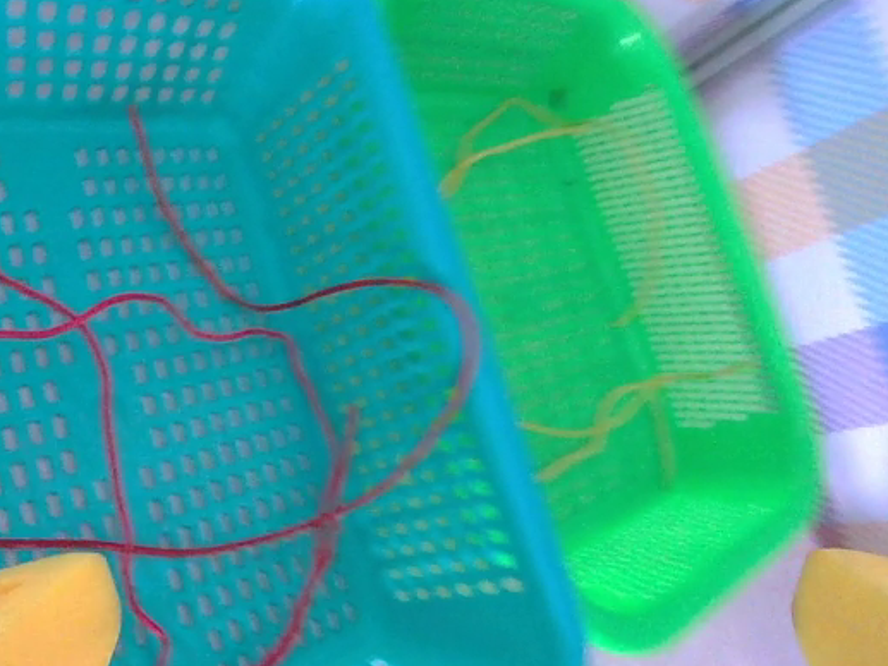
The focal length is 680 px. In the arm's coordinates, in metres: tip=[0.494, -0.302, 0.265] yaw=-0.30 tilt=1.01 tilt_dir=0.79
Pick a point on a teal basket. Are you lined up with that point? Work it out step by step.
Teal basket: pixel (246, 47)
Spot straight below the gripper: (107, 608)
Gap right in the picture ≈ 0.006 m
Gap up in the picture ≈ 0.247 m
Picture right, in the arm's axes = (cos(yaw), sin(yaw)) = (cos(-0.30), sin(-0.30)) = (0.955, -0.296)
Picture up, in the arm's axes = (-sin(yaw), cos(yaw)) = (0.296, 0.955)
Move = gap right × picture right + gap up × picture up = 0.006 × (0.955, -0.296) + 0.247 × (0.296, 0.955) = (0.079, 0.234) m
New position = tip + move = (0.494, -0.302) + (0.079, 0.234) = (0.573, -0.068) m
Length of the move = √(0.079² + 0.234²) = 0.247 m
Lined up (within 0.02 m)? 0.247 ≥ 0.02, so no
